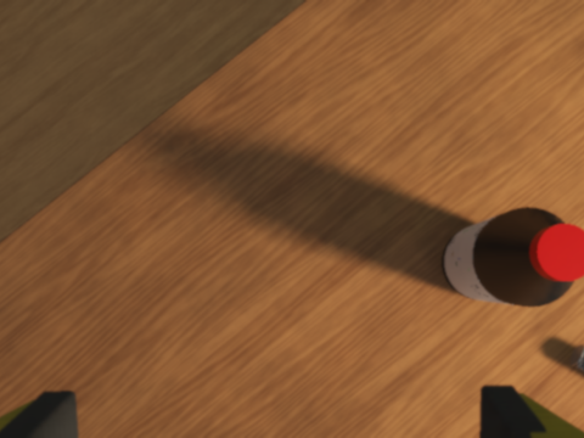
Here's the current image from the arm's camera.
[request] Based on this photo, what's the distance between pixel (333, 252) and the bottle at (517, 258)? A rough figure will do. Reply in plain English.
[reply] Going straight from pixel (333, 252) to the bottle at (517, 258) covers 20cm.
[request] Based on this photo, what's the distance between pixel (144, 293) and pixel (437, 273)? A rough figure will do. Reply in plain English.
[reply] Going straight from pixel (144, 293) to pixel (437, 273) covers 25cm.
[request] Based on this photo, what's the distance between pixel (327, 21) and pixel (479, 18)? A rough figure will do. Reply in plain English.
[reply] Going straight from pixel (327, 21) to pixel (479, 18) covers 13cm.
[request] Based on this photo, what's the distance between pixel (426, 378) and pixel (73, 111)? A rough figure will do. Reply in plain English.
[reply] Going straight from pixel (426, 378) to pixel (73, 111) covers 121cm.
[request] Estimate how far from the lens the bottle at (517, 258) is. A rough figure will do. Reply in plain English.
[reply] The picture puts the bottle at (517, 258) at a depth of 33cm.
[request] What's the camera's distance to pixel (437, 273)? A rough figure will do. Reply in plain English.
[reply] Looking through the camera, pixel (437, 273) is about 50cm away.
